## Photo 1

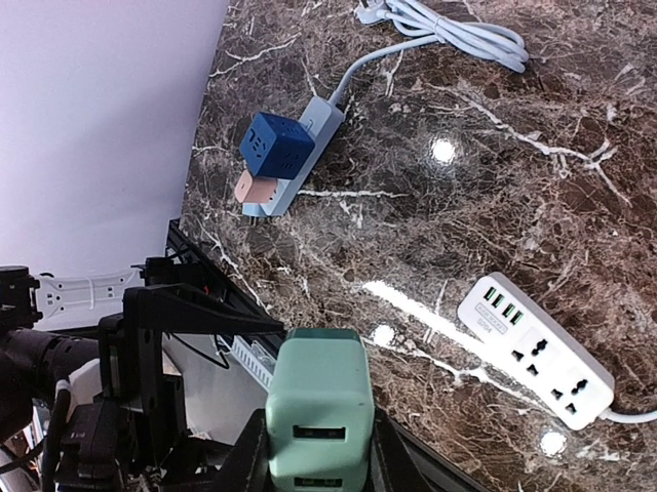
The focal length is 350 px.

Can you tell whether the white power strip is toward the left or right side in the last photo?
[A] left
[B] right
B
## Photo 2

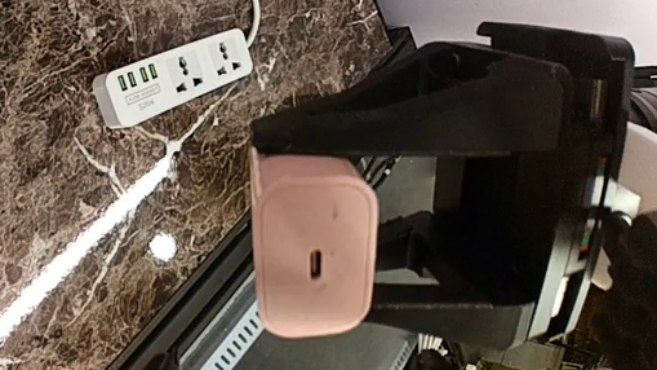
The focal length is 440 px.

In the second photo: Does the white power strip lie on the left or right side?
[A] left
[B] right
A
